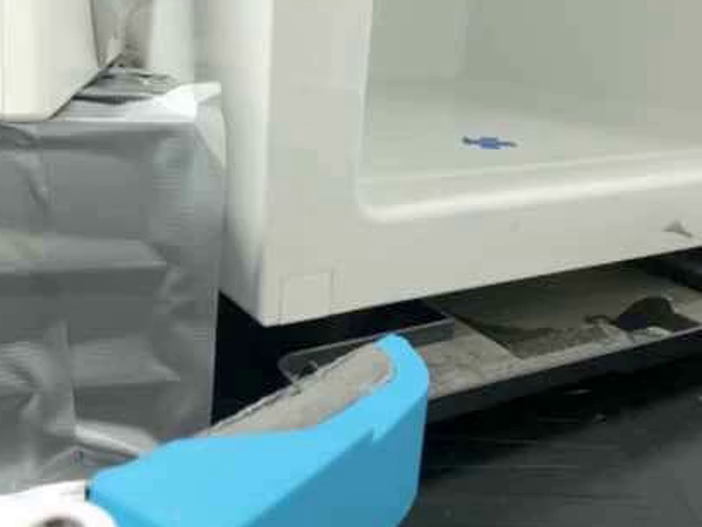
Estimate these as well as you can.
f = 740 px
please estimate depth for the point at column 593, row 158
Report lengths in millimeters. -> 342 millimeters
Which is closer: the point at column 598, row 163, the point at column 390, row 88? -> the point at column 598, row 163
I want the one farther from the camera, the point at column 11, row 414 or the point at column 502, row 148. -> the point at column 502, row 148
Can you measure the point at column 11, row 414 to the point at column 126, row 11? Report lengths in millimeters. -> 130 millimeters
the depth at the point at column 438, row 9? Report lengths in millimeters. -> 545 millimeters
